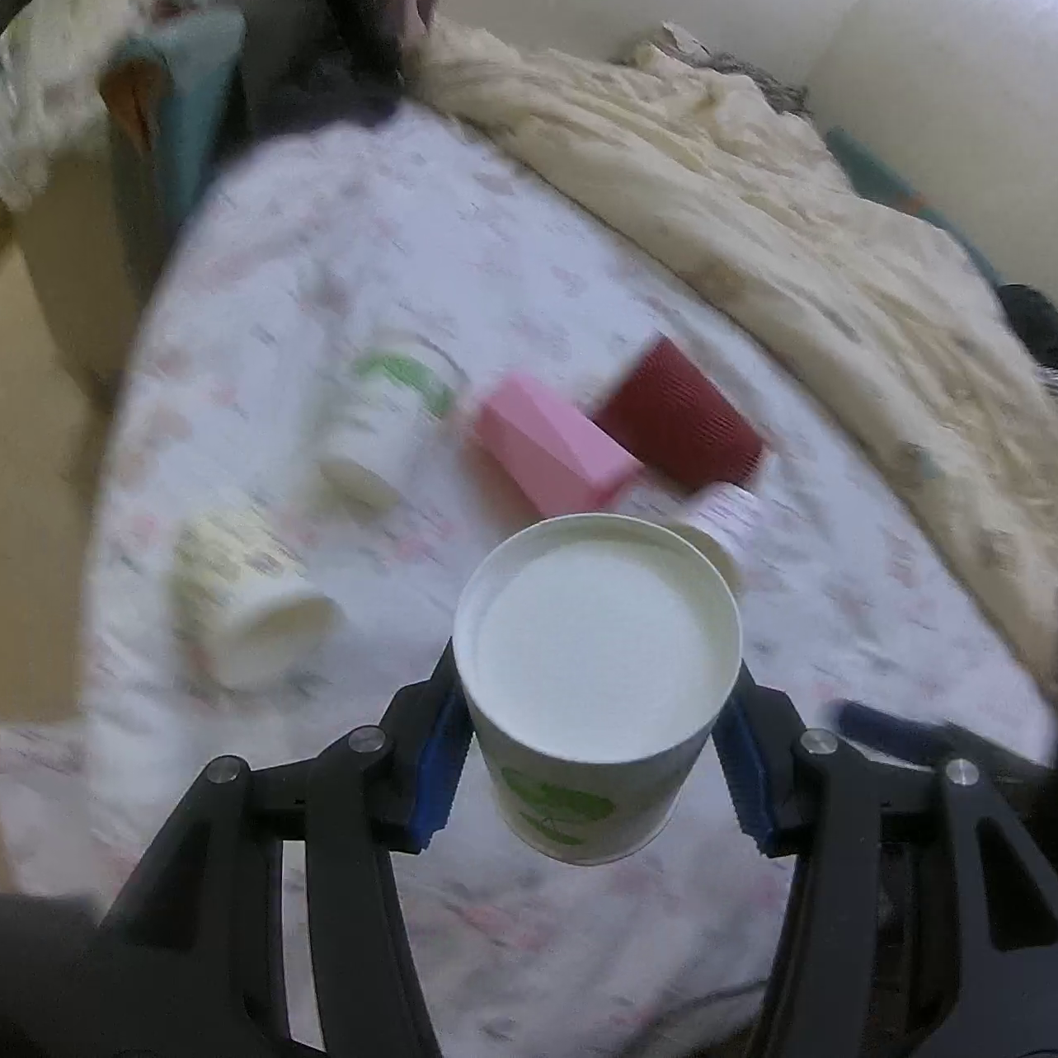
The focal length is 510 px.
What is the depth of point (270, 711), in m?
0.198
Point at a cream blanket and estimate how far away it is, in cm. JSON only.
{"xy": [856, 293], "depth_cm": 57.5}
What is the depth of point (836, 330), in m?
0.480
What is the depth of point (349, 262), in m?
0.352
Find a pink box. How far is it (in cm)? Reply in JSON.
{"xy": [557, 457], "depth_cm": 27.7}
